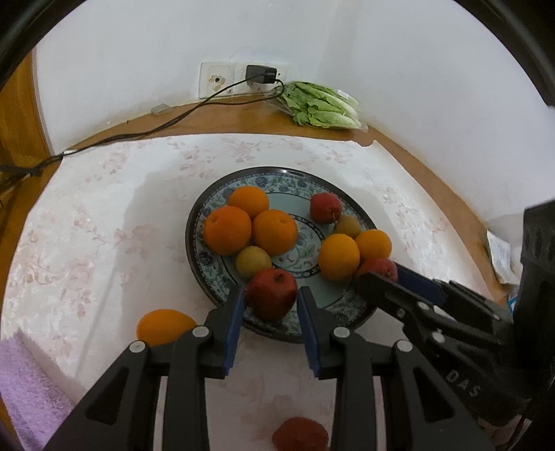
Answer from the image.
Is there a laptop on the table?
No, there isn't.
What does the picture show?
A black robotic gripper is reaching for a round red item on a dark patterned plate of fruit, on a table with a pale floral cover.
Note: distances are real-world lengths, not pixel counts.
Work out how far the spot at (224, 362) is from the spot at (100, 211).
Approximately 7.7in
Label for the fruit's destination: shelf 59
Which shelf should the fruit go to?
The fruit should go to shelf 59.
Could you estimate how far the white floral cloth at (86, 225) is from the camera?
Approximately 5.9in
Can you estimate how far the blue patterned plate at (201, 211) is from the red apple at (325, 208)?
Approximately 4.2in
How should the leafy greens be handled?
Grip them gently so the leaves don't get crushed or torn.
